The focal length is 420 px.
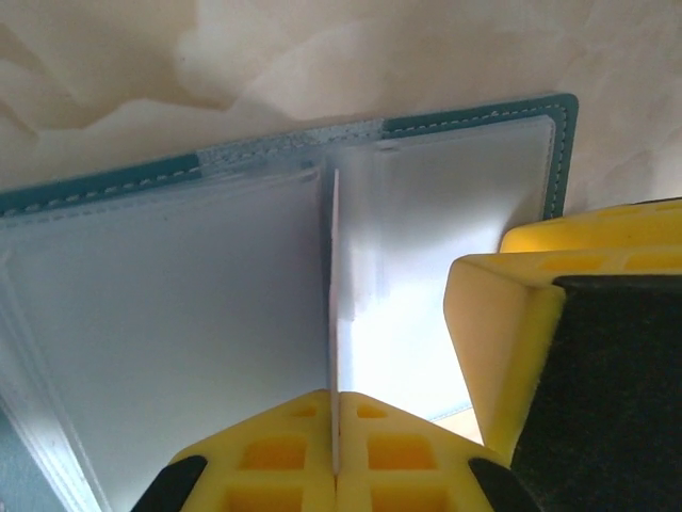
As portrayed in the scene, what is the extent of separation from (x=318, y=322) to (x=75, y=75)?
0.249 ft

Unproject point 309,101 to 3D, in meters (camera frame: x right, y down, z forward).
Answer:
(-0.005, -0.034, 0.090)

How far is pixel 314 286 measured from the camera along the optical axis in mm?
108

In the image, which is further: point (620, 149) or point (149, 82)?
point (620, 149)

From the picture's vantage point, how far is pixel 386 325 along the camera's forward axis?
124 millimetres

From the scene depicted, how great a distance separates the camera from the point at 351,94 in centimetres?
9.2

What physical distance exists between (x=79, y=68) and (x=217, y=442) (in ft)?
0.225

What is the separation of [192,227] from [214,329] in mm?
27

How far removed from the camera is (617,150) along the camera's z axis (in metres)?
0.129

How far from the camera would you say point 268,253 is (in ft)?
0.328

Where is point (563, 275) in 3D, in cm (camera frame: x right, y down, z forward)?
(3.6, 0.2, 6.5)

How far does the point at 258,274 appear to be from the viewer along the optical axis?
0.101 m

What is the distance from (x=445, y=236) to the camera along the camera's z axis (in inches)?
4.65

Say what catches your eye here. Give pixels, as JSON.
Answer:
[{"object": "thin white sheet", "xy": [336, 299]}]

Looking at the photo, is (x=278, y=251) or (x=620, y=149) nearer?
(x=278, y=251)

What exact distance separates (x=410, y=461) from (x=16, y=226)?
85 mm

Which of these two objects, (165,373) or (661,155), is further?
(661,155)

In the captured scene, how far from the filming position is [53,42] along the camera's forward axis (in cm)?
7.0
